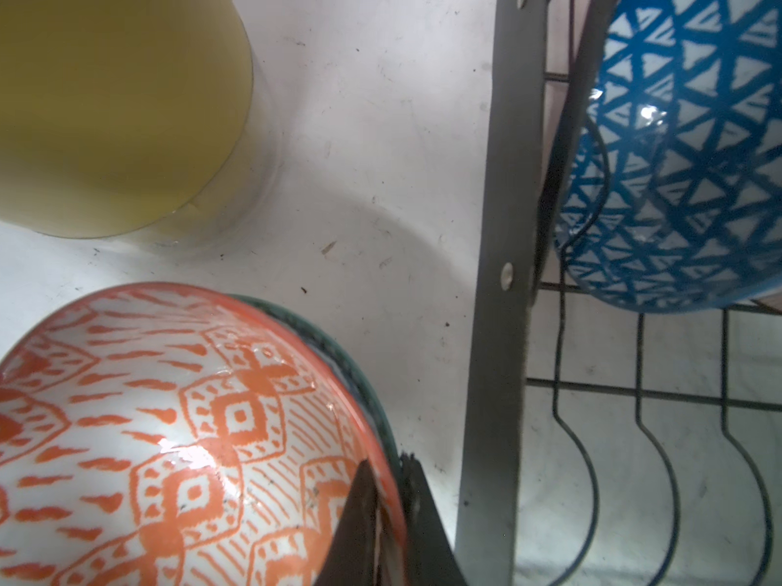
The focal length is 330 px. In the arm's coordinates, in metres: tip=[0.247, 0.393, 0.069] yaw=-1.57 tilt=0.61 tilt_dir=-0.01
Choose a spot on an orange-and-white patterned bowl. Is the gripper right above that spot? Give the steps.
Orange-and-white patterned bowl: at (150, 431)
Spot straight below the gripper: (385, 425)
Offset right in the picture ~ -0.082 m
Offset up in the picture ~ 0.006 m
Picture right, in the arm's axes = (cos(yaw), sin(yaw)) = (cos(-1.57), sin(-1.57)) = (0.001, -1.000)
Picture up, in the arm's axes = (-sin(yaw), cos(yaw)) = (1.000, 0.001)
Move = offset right * picture right + offset up * picture up = -0.082 * (0.001, -1.000) + 0.006 * (1.000, 0.001) = (0.006, 0.082) m
Target = tip + move = (0.247, 0.393) + (0.006, 0.082) = (0.253, 0.475) m
Distance to move = sqrt(0.006**2 + 0.082**2) = 0.082 m
Lined up (within 0.02 m)? 0.082 >= 0.02, so no
